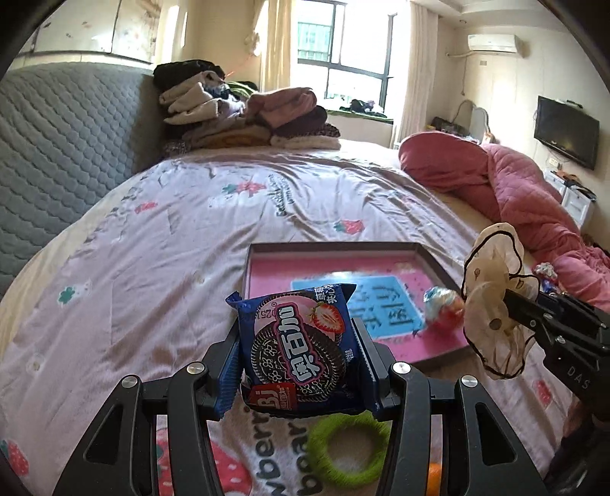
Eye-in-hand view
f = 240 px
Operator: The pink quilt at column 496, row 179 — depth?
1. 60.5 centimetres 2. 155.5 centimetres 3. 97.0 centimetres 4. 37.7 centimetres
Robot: 1
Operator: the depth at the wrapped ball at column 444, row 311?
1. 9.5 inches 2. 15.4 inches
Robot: 1
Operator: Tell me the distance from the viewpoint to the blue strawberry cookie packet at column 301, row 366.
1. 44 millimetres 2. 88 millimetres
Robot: 2
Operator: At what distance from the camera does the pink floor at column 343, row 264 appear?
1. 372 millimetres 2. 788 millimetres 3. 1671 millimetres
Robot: 1
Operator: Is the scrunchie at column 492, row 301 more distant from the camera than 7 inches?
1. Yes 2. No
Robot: 2
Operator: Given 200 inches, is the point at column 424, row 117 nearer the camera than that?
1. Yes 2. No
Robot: 1
